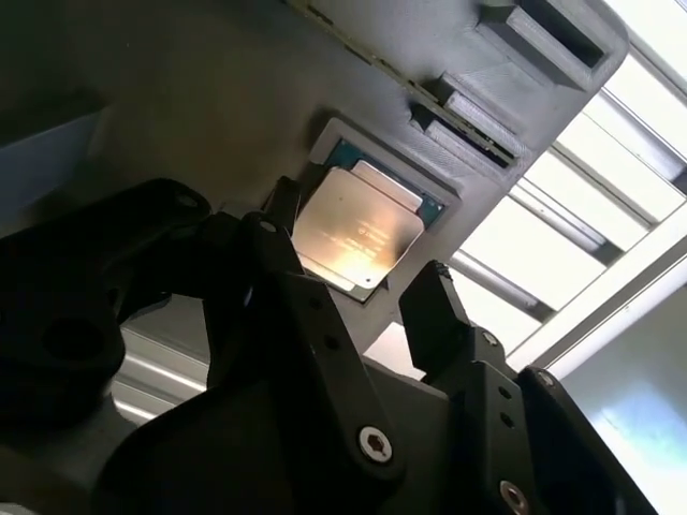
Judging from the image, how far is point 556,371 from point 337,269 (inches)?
A string stretched from point 556,371 to point 337,269 would measure 5.5 inches.
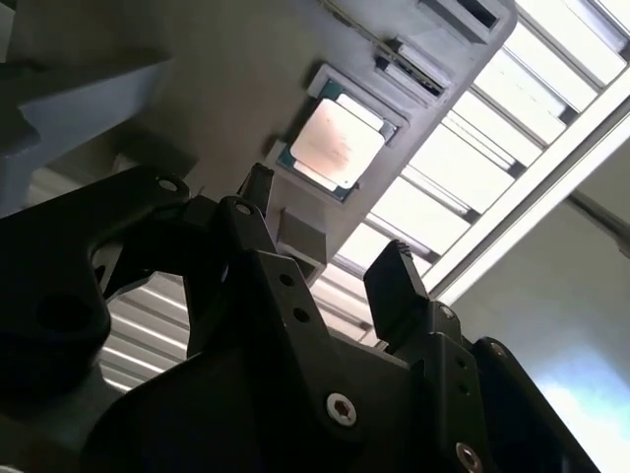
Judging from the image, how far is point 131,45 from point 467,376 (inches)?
A string stretched from point 131,45 to point 467,376 would measure 8.6 inches.
